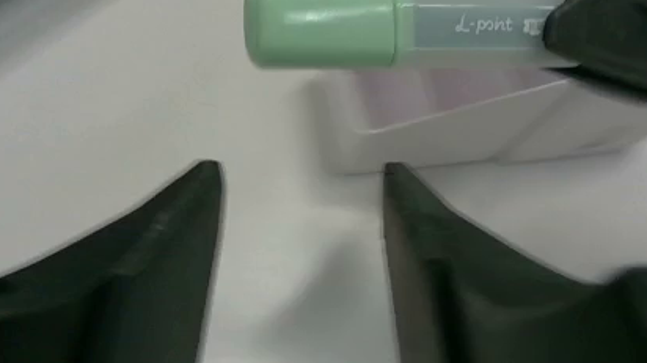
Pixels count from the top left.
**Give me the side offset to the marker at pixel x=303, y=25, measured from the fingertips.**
My estimate is 0.001 metres right.

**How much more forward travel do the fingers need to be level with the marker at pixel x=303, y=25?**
That'd be 0.033 metres.

